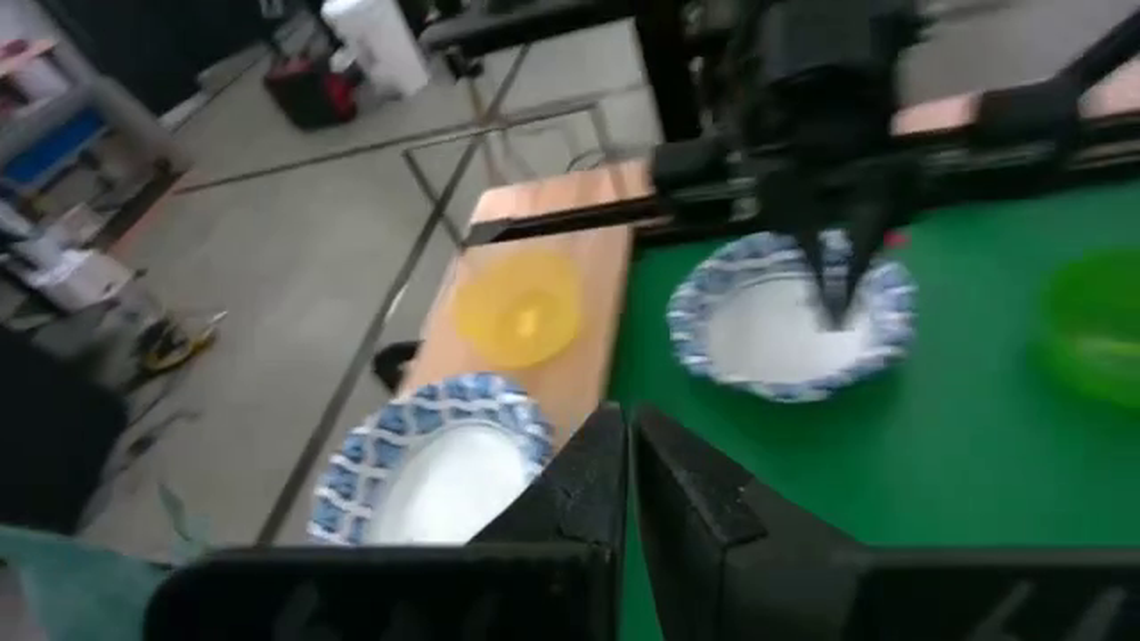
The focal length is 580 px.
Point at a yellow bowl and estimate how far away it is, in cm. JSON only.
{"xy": [517, 305], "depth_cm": 56.4}
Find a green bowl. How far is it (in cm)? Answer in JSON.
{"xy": [1094, 287], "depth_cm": 40.2}
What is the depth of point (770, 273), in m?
0.531
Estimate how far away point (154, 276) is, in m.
3.116
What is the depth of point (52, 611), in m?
0.283
